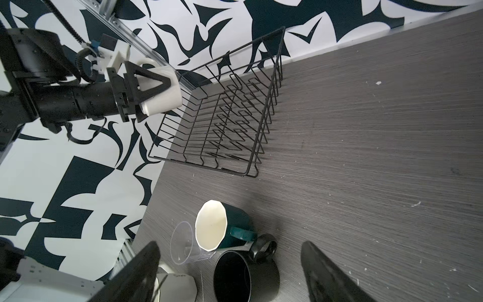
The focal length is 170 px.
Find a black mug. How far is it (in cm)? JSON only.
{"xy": [235, 288], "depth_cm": 31.3}
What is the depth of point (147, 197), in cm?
75.9
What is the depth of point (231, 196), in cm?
45.7
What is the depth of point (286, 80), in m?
0.48
